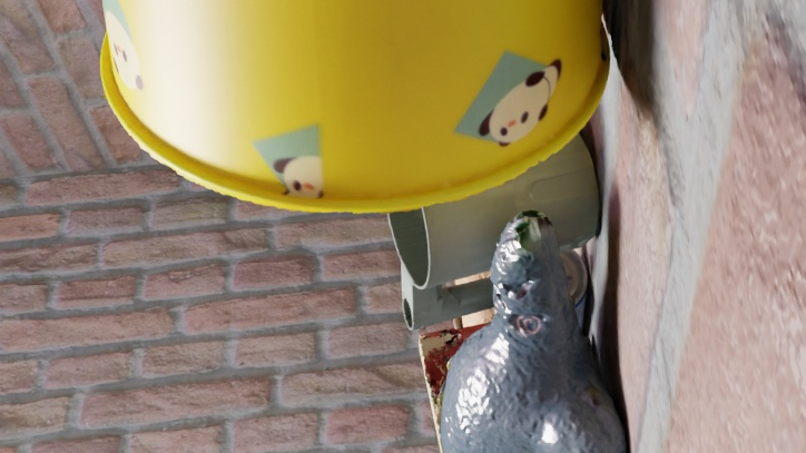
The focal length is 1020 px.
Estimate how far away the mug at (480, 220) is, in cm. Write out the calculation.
Endpoints: (400, 278), (599, 194)
Physical size ≈ 12.6 cm
Apparent size = √((599 − 400)² + (278 − 194)²) = 216 px
Distance = focal length × physical size / apparent size = 1020 × 12.6 / 216 = 59.5 cm
